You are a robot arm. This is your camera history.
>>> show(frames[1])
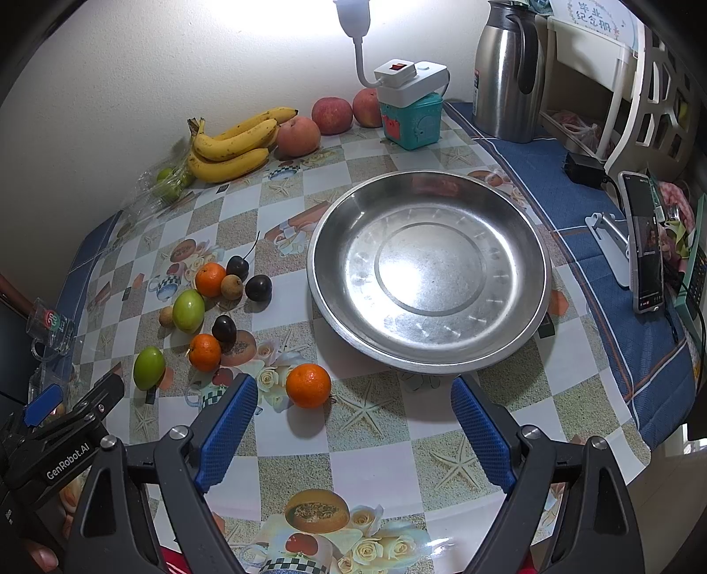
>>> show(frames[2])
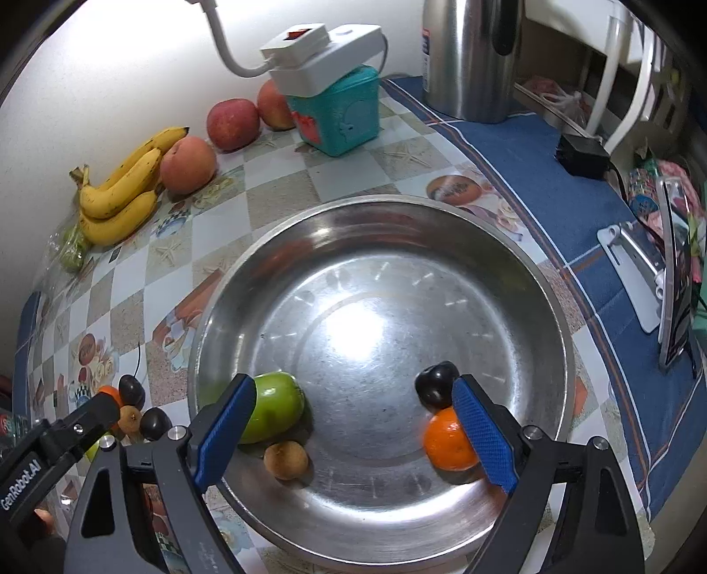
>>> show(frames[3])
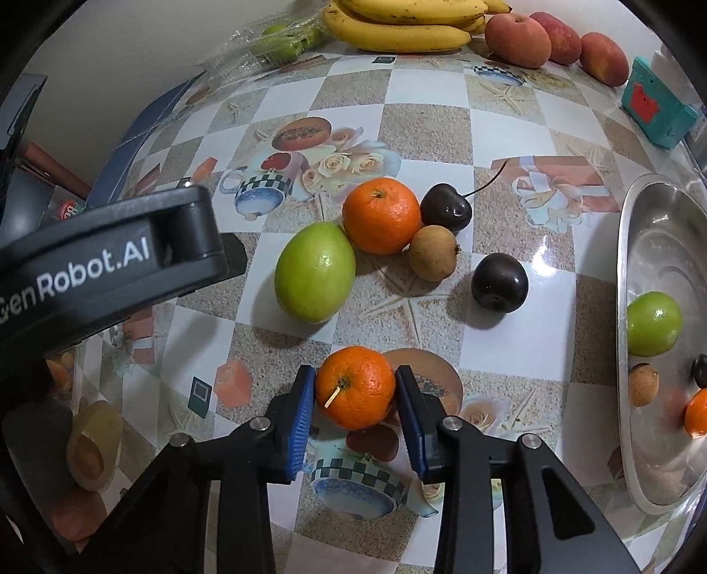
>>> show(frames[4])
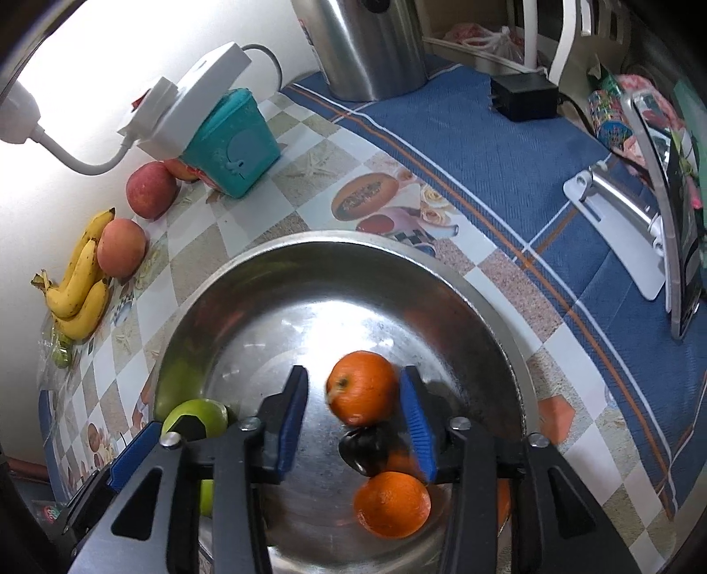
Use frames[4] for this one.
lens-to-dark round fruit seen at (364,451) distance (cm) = 11.4
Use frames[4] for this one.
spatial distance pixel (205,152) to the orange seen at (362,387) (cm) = 20.9
